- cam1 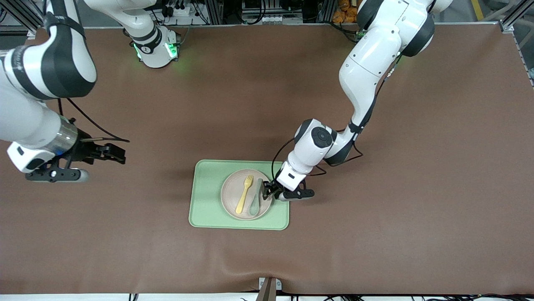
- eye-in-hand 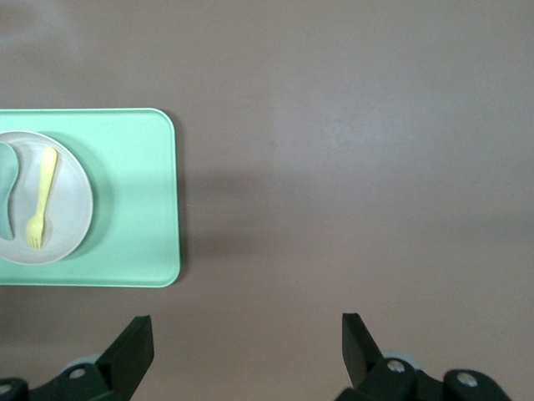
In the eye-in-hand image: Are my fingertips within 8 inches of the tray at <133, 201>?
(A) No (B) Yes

(A)

